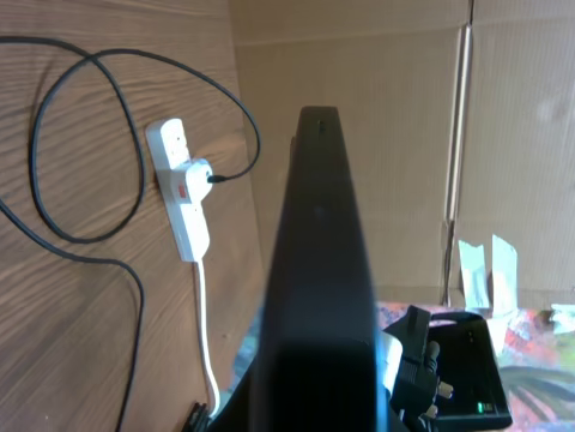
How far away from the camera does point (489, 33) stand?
67.2cm

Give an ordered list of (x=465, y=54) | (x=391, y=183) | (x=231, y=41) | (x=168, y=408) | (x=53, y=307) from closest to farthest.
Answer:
(x=53, y=307) < (x=168, y=408) < (x=465, y=54) < (x=231, y=41) < (x=391, y=183)

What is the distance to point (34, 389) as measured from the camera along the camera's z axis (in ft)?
1.086

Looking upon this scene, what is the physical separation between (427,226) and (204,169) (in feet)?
1.728

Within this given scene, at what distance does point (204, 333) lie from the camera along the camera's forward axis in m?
0.633

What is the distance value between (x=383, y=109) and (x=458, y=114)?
0.458 feet

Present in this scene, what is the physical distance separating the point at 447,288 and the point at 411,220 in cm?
19.3

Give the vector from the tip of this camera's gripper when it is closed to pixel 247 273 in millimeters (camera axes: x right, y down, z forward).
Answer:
(-89, 91, 765)

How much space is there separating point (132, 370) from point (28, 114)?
303mm

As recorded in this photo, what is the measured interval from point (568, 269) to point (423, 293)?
0.303 metres

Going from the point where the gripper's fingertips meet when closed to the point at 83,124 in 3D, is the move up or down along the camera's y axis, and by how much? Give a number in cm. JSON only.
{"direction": "up", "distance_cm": 12.4}

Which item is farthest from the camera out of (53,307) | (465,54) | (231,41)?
(231,41)

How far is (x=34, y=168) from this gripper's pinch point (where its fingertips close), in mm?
323

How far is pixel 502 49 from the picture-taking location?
67.8 cm

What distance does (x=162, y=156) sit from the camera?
0.494 meters

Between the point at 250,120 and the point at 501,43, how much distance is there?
1.583ft

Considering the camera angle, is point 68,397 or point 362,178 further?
point 362,178

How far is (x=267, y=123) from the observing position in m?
0.820

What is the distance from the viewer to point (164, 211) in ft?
1.739

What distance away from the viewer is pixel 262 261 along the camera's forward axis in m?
0.962

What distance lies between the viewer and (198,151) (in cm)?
62.4

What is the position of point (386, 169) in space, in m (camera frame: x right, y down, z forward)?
(0.205, -0.095, 0.804)

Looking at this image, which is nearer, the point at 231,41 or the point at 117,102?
the point at 117,102

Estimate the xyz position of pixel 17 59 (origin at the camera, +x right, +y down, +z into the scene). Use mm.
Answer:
(-218, -126, 315)

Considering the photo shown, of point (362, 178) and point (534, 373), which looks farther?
point (534, 373)

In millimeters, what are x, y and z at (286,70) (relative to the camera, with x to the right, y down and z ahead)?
(-1, -287, 767)

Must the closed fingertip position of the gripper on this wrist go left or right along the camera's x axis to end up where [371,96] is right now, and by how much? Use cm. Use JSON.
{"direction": "right", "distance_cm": 16.4}
